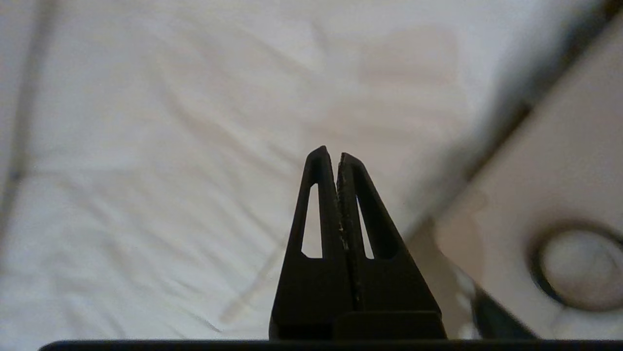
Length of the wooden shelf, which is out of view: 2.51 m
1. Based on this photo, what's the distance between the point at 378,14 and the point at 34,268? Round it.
39 cm
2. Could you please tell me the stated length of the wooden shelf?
2.51 m
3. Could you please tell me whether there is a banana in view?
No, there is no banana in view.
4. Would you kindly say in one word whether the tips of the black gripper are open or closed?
Closed
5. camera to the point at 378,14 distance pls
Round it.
24 cm
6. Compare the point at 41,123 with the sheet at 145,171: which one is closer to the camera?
the sheet at 145,171
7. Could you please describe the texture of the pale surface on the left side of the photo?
It looks wrinkled, with soft creases running across it.
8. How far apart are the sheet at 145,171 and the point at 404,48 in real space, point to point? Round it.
23 cm
